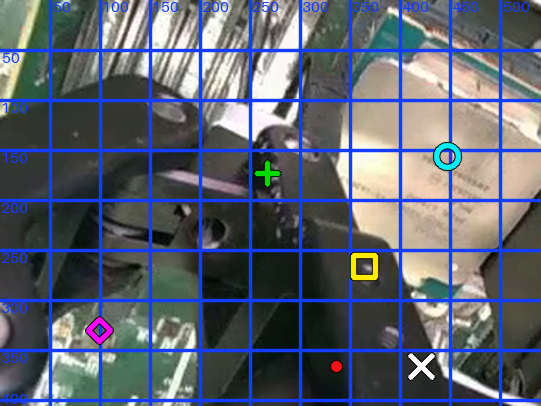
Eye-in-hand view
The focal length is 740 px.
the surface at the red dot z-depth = 7.5 cm
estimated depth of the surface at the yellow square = 8.9 cm
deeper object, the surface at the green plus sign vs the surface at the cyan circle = The surface at the cyan circle
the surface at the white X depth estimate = 7.7 cm
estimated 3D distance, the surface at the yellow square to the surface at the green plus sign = 2.6 cm
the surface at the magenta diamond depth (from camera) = 20.8 cm
